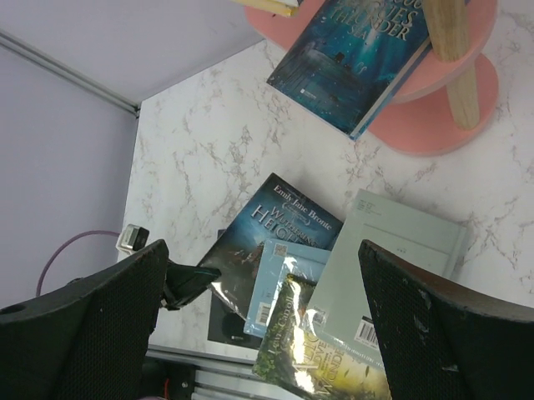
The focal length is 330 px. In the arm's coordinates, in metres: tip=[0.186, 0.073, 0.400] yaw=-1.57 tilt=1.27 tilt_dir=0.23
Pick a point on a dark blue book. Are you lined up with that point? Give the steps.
Dark blue book: pixel (360, 47)
Where the gripper would land if it went straight down: (425, 289)
Error right in the image ≈ 0.012 m (measured parallel to the ground, though from here the point appears left of the landing spot)
Error up in the image ≈ 0.242 m
Image right, in the arm's axes = (cos(yaw), sin(yaw)) = (cos(-1.57), sin(-1.57)) = (0.001, -1.000)
Image up, in the arm's axes = (-sin(yaw), cos(yaw)) = (1.000, 0.001)
Move = error right * image right + error up * image up = 0.012 * (0.001, -1.000) + 0.242 * (1.000, 0.001) = (0.242, -0.012) m
Goal = tip + move = (0.186, 0.073) + (0.242, -0.012) = (0.428, 0.061) m
Length of the move = sqrt(0.242^2 + (-0.012)^2) = 0.242 m
Lined up (within 0.02 m)? 0.242 >= 0.02, so no
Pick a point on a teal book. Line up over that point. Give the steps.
Teal book: pixel (282, 257)
Where the gripper would land if it went straight down: (425, 289)
Error right in the image ≈ -0.194 m
Error up in the image ≈ 0.055 m
Image right, in the arm's axes = (cos(yaw), sin(yaw)) = (cos(-1.57), sin(-1.57)) = (0.001, -1.000)
Image up, in the arm's axes = (-sin(yaw), cos(yaw)) = (1.000, 0.001)
Move = error right * image right + error up * image up = -0.194 * (0.001, -1.000) + 0.055 * (1.000, 0.001) = (0.055, 0.194) m
Goal = tip + move = (0.186, 0.073) + (0.055, 0.194) = (0.241, 0.267) m
Length of the move = sqrt(0.055^2 + 0.194^2) = 0.202 m
Lined up already (within 0.02 m)? 0.202 >= 0.02, so no
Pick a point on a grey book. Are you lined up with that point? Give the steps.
Grey book: pixel (429, 241)
Where the gripper would land if it went straight down: (425, 289)
Error right in the image ≈ 0.018 m
Error up in the image ≈ 0.063 m
Image right, in the arm's axes = (cos(yaw), sin(yaw)) = (cos(-1.57), sin(-1.57)) = (0.001, -1.000)
Image up, in the arm's axes = (-sin(yaw), cos(yaw)) = (1.000, 0.001)
Move = error right * image right + error up * image up = 0.018 * (0.001, -1.000) + 0.063 * (1.000, 0.001) = (0.063, -0.018) m
Goal = tip + move = (0.186, 0.073) + (0.063, -0.018) = (0.249, 0.055) m
Length of the move = sqrt(0.063^2 + (-0.018)^2) = 0.066 m
Lined up (within 0.02 m)? 0.066 >= 0.02, so no
